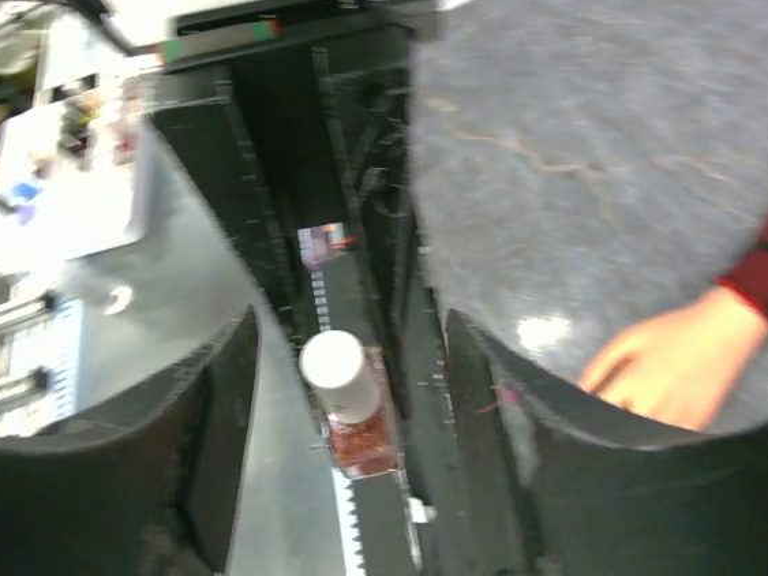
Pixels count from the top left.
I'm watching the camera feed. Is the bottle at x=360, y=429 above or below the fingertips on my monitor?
The bottle at x=360, y=429 appears below the fingertips in the picture.
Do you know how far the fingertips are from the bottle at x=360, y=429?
That's about 0.031 metres.
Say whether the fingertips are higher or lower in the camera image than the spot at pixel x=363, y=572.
In the camera image, the fingertips appear higher than the spot at pixel x=363, y=572.
